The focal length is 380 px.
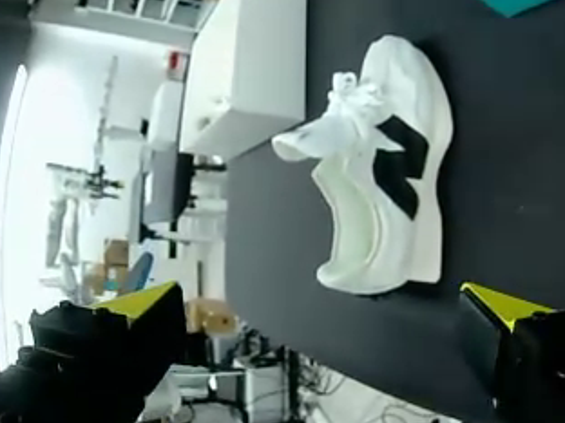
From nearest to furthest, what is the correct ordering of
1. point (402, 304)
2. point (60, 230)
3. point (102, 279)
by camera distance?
1. point (402, 304)
2. point (60, 230)
3. point (102, 279)

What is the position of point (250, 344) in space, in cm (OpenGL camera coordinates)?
(-21.3, -85.5, -235.3)

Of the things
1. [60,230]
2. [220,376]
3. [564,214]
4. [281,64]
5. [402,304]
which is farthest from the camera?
[220,376]

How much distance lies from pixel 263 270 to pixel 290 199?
0.17 metres

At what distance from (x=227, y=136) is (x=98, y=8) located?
492.7cm

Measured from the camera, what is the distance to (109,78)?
423.4cm

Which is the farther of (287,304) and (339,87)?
(287,304)

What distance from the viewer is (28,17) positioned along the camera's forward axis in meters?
3.81

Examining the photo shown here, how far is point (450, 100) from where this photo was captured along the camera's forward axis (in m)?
0.37

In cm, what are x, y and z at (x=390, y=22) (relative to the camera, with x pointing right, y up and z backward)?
(14.4, 25.5, -45.9)

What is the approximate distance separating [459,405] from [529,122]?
296 mm

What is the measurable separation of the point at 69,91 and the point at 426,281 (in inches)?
197.28

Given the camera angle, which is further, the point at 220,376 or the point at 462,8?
the point at 220,376

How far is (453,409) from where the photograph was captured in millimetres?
343

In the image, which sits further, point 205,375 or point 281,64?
point 205,375

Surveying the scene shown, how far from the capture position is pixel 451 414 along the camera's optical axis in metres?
0.34

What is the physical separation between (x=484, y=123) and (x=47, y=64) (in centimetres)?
523.8

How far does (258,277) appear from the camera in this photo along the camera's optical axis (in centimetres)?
79.6

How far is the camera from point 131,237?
3148 mm

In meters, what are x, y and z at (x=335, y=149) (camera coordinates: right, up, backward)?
(0.050, 0.058, -0.351)

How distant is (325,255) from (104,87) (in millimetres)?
4754

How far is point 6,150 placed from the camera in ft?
12.41

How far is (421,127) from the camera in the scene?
1.193ft
